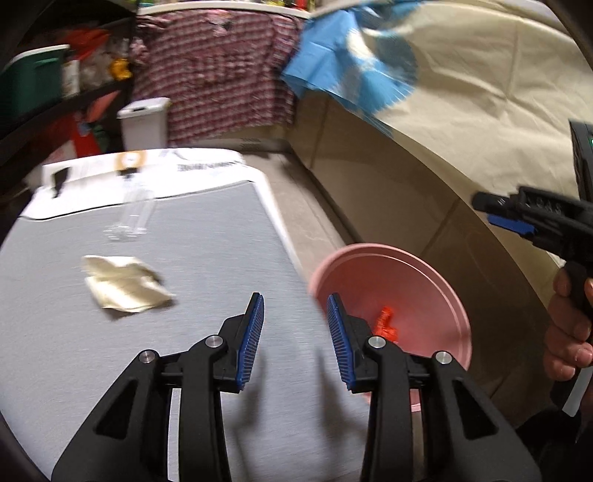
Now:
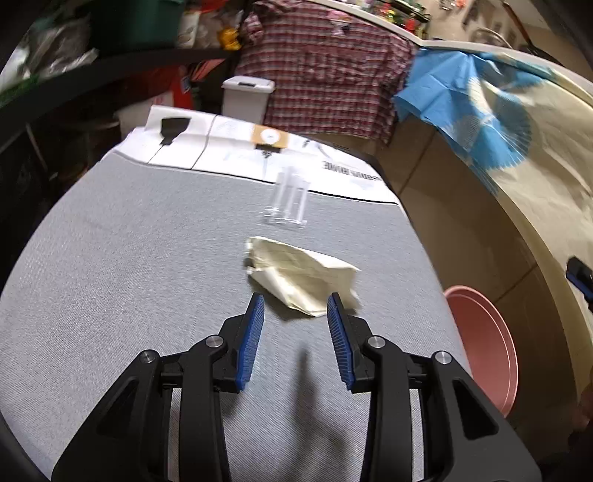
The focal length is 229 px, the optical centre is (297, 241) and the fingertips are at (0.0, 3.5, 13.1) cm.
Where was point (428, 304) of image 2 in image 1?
[261, 279]
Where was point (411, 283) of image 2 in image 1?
[243, 260]
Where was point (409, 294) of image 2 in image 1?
[237, 273]
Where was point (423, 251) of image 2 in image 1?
[278, 221]
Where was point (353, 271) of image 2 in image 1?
[139, 266]
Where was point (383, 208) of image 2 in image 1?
[231, 191]
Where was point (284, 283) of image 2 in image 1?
[103, 285]
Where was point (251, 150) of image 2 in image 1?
[114, 178]
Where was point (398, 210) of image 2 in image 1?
[249, 187]
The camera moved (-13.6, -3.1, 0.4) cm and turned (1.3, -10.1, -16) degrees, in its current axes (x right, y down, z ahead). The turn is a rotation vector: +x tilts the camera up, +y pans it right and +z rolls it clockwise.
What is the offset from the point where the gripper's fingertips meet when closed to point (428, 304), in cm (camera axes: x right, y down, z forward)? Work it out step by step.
Same point in image 1: (261, 279)
Lens distortion: too large to triangulate
Estimated depth ≈ 20.0 cm
Right of the camera ≈ 13.5 cm
Down from the camera ≈ 6.5 cm
Offset = (right, down, depth) - fingertips = (13.5, 6.5, 20.0) - (0.0, 3.5, 13.1) = (13.5, 3.0, 6.9) cm
Between the fingers? no
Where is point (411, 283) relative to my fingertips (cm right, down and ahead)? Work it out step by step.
Same point in image 1: (243, 260)
Lens distortion: too large to triangulate
Estimated depth ≈ 21.6 cm
Right of the camera ≈ 12.0 cm
Down from the camera ≈ 4.4 cm
Offset = (right, down, depth) - fingertips = (12.0, 4.4, 21.6) - (0.0, 3.5, 13.1) = (12.0, 0.9, 8.5) cm
Between the fingers? no
